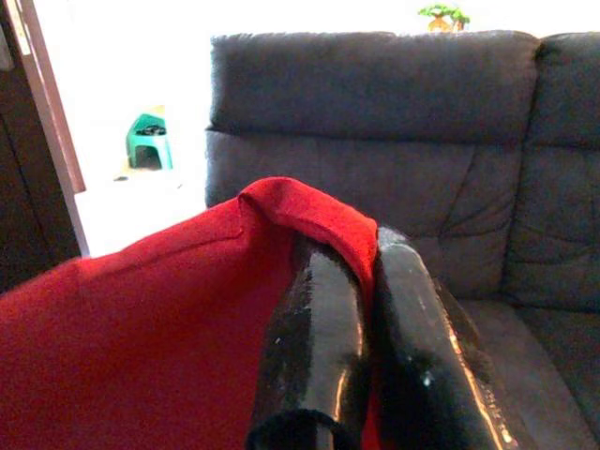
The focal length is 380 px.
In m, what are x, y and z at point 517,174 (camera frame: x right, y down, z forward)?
(0.424, -0.089, 0.739)

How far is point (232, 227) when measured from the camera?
9.6 centimetres

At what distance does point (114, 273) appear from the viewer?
9.4 cm

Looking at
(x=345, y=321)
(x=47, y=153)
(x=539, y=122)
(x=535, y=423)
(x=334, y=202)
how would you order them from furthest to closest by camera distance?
(x=47, y=153), (x=539, y=122), (x=535, y=423), (x=334, y=202), (x=345, y=321)

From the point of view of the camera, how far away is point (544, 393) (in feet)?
1.844

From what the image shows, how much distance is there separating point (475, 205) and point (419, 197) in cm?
11.2

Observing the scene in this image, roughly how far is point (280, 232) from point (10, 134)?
1.235m

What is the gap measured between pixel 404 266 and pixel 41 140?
120.0cm

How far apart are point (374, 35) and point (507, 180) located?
384 millimetres

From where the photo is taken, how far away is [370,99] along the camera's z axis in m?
0.731

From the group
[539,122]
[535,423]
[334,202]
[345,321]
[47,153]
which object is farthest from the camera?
[47,153]

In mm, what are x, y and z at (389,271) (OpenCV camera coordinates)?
(16, 9, 68)

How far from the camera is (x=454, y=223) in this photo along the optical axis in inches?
29.81

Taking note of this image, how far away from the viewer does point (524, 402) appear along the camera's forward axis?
54.2cm

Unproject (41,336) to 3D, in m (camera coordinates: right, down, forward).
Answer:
(-0.065, 0.029, 0.095)

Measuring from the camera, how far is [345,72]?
72.8 cm

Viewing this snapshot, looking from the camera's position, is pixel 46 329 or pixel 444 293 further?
pixel 46 329

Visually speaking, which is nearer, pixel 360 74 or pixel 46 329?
pixel 46 329

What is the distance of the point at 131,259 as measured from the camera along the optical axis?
0.096 metres

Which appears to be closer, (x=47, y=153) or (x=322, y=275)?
(x=322, y=275)

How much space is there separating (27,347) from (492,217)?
0.797 metres

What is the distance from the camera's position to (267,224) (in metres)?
0.095

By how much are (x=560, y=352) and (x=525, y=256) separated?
0.188 meters
